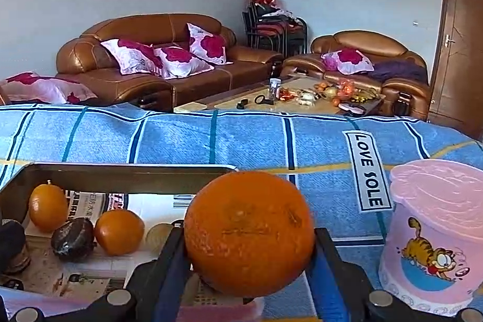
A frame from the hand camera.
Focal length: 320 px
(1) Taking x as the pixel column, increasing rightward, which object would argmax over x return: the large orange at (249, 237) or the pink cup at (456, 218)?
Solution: the pink cup
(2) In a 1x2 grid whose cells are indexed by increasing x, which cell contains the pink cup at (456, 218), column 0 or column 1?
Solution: column 1
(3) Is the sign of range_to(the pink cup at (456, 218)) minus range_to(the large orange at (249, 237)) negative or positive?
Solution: positive
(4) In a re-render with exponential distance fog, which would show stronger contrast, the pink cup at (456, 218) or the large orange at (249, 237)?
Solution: the large orange
